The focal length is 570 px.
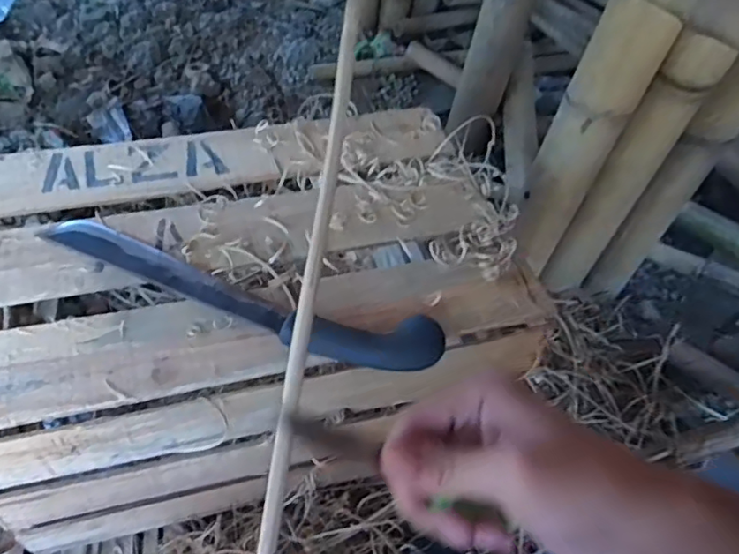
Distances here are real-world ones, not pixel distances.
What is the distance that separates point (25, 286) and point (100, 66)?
3.337 feet

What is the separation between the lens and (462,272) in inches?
23.14

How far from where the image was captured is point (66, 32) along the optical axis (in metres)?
1.354

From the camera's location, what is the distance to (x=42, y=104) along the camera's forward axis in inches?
47.02

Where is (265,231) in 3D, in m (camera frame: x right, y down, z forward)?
(-0.111, -0.046, 0.584)

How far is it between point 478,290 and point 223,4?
1.320 metres

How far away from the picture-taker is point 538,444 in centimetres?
24.6

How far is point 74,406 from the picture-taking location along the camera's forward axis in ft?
1.441

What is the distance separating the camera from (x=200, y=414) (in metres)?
0.488

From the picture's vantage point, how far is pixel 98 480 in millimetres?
538

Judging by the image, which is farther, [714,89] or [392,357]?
[714,89]

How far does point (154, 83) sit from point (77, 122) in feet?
0.731

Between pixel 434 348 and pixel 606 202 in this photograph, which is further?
pixel 606 202

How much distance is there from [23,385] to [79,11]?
4.324ft

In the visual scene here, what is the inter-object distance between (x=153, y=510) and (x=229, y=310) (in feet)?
1.085

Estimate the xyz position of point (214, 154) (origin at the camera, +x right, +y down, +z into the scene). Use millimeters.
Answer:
(-184, -142, 652)

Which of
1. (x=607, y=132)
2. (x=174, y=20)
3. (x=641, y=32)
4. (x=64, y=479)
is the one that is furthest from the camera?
(x=174, y=20)

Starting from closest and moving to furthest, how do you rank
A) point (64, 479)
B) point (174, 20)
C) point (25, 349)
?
1. point (25, 349)
2. point (64, 479)
3. point (174, 20)

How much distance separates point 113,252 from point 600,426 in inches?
25.67

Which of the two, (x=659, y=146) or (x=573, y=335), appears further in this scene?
(x=573, y=335)

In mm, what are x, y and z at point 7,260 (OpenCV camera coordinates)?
(-357, -17, 511)

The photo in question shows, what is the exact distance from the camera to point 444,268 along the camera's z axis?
59.1cm

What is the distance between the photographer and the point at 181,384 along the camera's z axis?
0.465 meters
